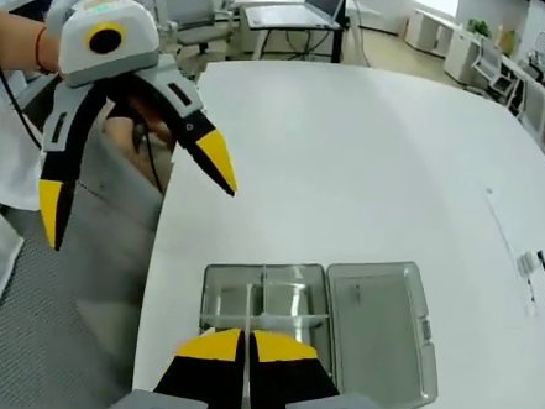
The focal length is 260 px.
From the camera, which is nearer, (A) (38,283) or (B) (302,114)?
(A) (38,283)

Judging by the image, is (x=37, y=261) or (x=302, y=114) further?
(x=302, y=114)

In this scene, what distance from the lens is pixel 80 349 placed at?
0.18 metres

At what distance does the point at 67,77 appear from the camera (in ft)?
0.43

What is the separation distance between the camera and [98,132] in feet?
0.85

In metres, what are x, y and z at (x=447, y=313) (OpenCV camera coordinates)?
(0.229, 0.134, 0.258)

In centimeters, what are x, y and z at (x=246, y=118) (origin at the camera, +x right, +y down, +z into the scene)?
(-4.7, -16.5, 47.7)

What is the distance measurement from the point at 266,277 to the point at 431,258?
0.23m

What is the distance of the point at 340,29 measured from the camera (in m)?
0.65

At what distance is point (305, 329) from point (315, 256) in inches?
3.53

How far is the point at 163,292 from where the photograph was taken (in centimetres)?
26.7

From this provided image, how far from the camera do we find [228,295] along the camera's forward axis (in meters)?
0.27

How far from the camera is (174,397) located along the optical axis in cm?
5.2

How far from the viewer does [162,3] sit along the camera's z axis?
2.25 meters

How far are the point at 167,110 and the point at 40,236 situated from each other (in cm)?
18.0

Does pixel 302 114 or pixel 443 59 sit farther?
pixel 443 59

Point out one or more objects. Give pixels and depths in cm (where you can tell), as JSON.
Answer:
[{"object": "grey mesh chair", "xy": [54, 382]}, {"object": "tray", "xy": [277, 297], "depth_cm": 27.1}]

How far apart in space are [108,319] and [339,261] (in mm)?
279
